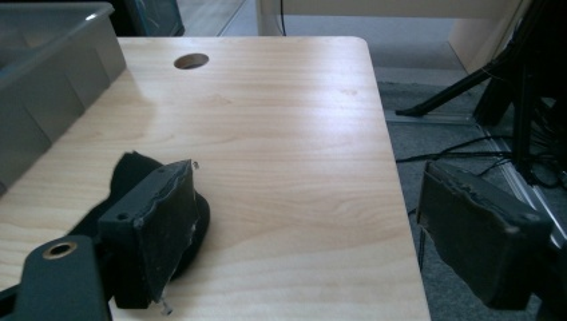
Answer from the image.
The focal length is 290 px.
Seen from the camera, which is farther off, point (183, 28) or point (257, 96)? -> point (183, 28)
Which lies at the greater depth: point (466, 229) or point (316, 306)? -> point (316, 306)
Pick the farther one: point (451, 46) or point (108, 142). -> point (451, 46)
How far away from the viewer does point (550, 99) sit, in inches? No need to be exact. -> 46 inches
